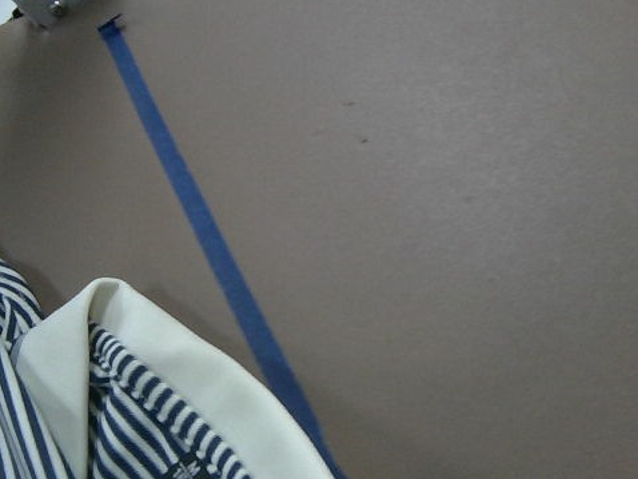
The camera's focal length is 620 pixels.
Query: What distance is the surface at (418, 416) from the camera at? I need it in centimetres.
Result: 19.7 centimetres
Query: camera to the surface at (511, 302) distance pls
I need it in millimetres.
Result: 204 millimetres
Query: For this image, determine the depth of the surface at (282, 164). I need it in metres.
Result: 0.259 metres
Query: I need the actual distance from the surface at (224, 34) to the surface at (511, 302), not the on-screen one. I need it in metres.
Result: 0.193 metres
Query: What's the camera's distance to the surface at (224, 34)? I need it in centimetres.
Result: 30.6 centimetres
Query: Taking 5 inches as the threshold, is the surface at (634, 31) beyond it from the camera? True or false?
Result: true
